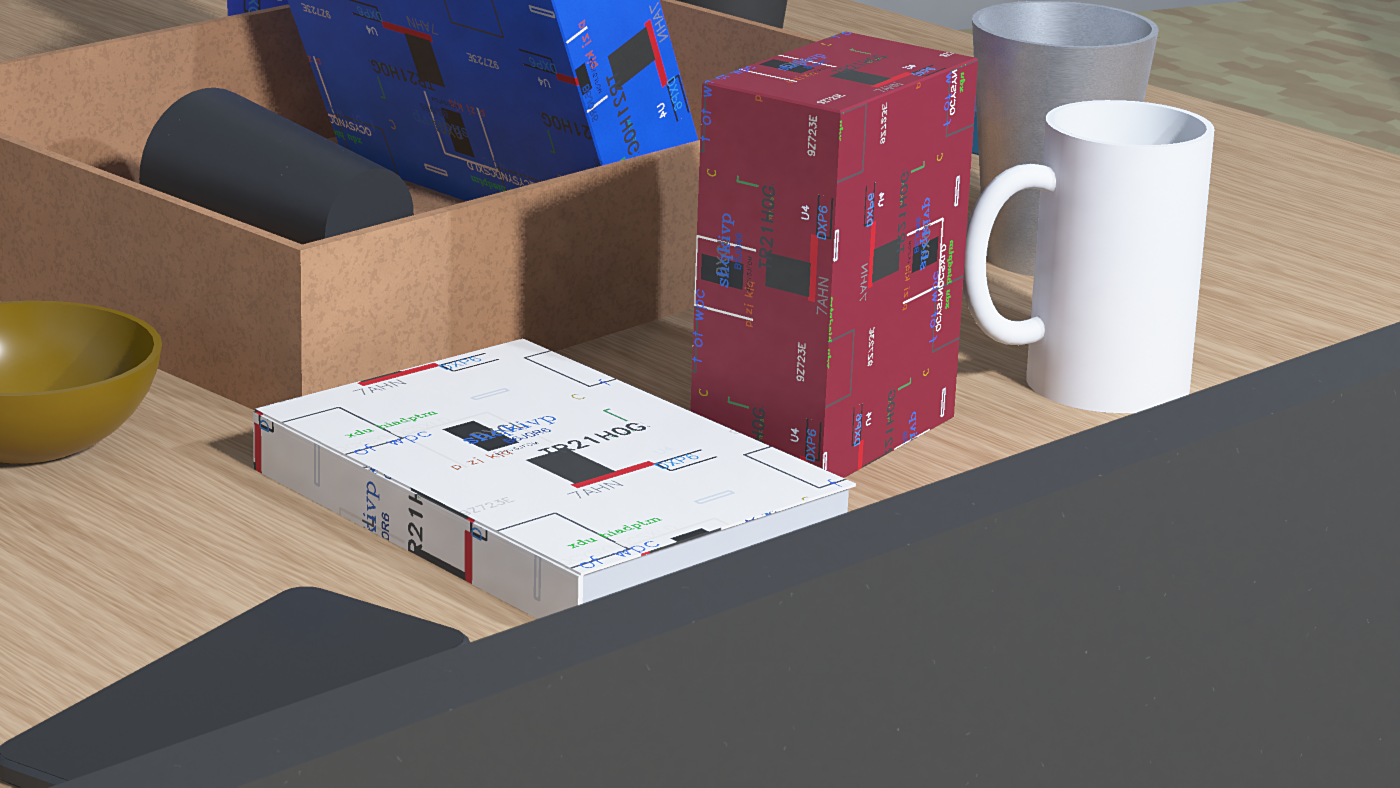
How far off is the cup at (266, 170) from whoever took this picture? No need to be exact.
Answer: 141 centimetres
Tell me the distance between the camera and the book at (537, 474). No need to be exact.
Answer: 119 centimetres
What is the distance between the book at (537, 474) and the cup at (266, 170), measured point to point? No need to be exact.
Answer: 29 centimetres
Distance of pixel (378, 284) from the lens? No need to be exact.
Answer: 129 centimetres
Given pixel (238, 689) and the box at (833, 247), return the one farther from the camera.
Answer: the box at (833, 247)
